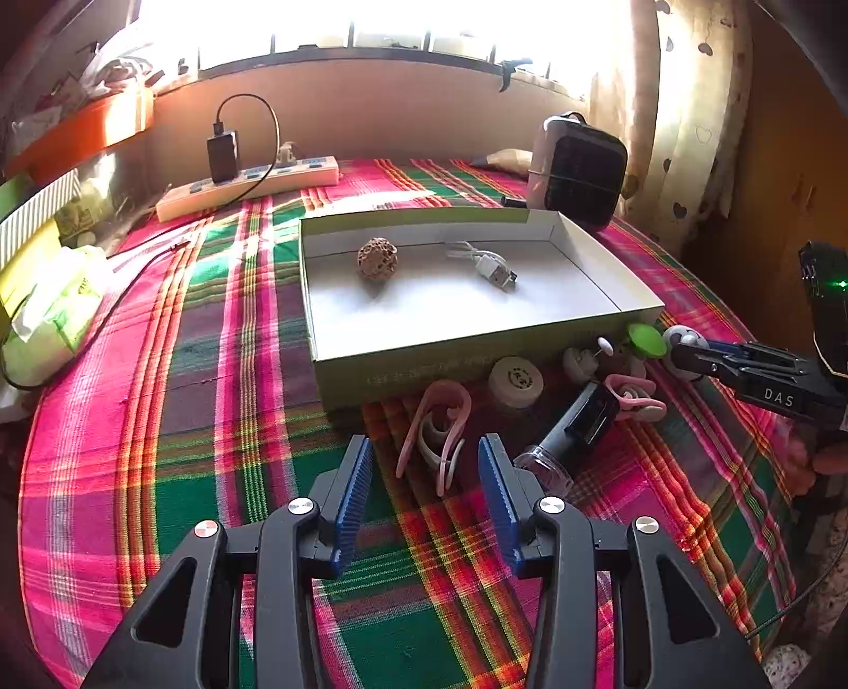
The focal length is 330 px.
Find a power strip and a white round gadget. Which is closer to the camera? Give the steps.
Power strip: at (201, 194), depth: about 30.1 cm
White round gadget: at (517, 383), depth: about 15.1 cm
Comparison: 15.1 < 30.1
Closer: white round gadget
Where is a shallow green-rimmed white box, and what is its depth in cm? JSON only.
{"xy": [437, 321], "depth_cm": 20.0}
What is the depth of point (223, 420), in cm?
13.9
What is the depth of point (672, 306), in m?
0.268
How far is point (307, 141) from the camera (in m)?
0.459
